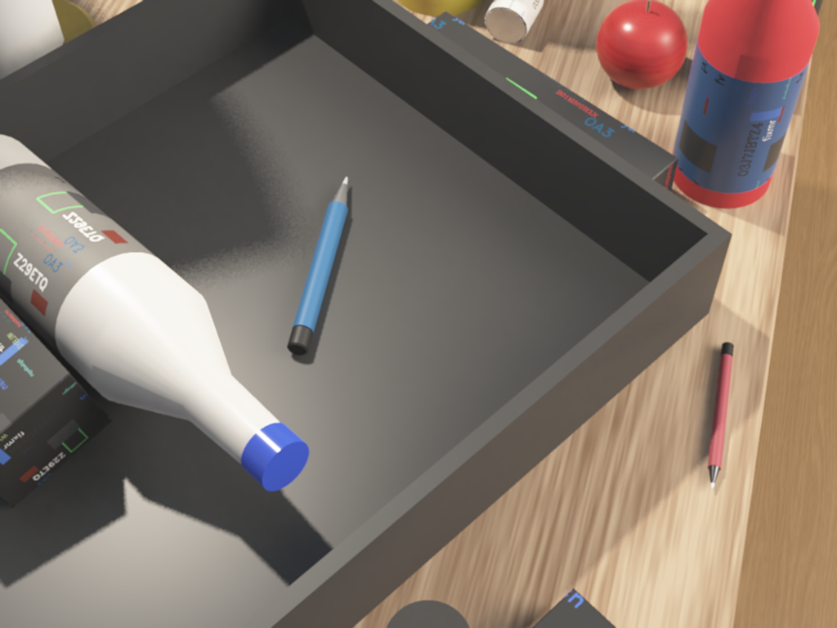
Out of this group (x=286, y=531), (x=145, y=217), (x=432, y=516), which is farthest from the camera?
(x=145, y=217)

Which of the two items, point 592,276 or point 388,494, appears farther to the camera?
point 592,276

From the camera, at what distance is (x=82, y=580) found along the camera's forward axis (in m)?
0.638

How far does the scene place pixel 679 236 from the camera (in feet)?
2.300

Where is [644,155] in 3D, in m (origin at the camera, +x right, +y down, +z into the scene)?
(0.144, -0.101, 0.768)

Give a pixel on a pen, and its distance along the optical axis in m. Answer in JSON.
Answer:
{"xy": [720, 411], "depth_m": 0.689}

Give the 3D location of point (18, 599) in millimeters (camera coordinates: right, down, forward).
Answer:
(-210, 150, 633)

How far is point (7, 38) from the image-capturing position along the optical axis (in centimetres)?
79.7

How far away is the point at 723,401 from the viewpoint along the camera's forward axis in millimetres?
693

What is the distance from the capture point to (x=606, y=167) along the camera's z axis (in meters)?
0.715

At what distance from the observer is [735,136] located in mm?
737

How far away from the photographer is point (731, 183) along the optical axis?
770 millimetres

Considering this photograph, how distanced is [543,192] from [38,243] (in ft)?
1.035

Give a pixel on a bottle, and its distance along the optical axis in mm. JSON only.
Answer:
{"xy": [127, 317], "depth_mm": 627}

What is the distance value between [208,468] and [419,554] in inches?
5.24

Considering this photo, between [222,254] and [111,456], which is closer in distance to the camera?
[111,456]

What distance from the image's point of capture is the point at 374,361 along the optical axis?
71.9cm

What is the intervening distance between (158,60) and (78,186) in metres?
0.107

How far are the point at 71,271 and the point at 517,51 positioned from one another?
38.7 cm
